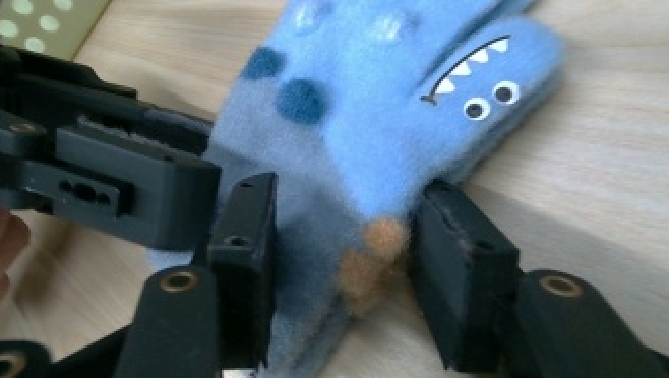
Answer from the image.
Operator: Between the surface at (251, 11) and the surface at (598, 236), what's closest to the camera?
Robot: the surface at (598, 236)
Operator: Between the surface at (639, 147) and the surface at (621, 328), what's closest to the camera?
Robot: the surface at (621, 328)
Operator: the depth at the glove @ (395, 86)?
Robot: 4.5 inches
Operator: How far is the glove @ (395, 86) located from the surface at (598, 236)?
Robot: 2.2 inches
